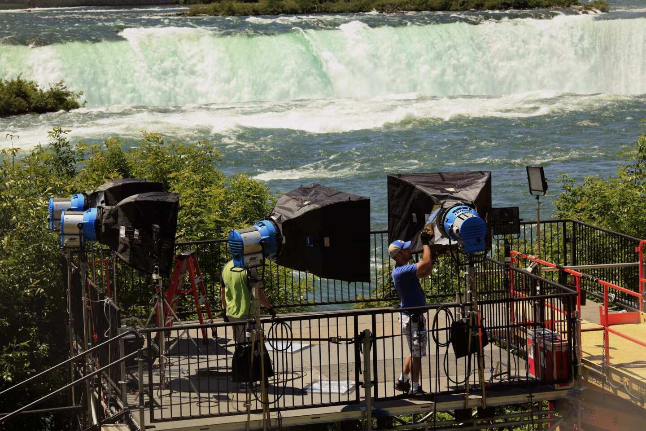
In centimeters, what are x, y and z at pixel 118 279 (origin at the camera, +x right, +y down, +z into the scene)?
(-297, 93, 2587)

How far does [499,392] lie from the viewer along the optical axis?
61.6ft

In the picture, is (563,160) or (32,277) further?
(563,160)

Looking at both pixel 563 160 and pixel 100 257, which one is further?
pixel 563 160

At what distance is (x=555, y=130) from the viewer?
261 ft

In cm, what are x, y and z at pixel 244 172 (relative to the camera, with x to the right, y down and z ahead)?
(-291, -161, 6625)

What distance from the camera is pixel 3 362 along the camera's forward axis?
21.5m

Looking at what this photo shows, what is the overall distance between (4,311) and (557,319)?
22.5 ft

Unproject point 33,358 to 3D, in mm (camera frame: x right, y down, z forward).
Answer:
(-3645, 1801, 22500)

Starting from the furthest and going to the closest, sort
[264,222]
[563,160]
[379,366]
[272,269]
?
[563,160], [272,269], [379,366], [264,222]

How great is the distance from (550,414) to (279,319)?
4093mm

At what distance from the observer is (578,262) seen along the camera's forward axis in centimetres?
2937

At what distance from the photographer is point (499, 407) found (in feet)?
78.9

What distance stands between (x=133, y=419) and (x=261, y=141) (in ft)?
191

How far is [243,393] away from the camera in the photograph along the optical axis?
18.7 m

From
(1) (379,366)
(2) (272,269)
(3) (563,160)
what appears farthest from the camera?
(3) (563,160)

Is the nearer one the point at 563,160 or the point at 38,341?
the point at 38,341

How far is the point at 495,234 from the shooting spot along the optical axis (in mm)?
21203

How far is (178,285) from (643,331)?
6047 mm

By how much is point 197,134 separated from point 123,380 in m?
58.3

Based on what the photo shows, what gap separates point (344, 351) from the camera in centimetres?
2181

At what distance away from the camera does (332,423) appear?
2514 cm

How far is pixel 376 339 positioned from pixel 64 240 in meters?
3.72
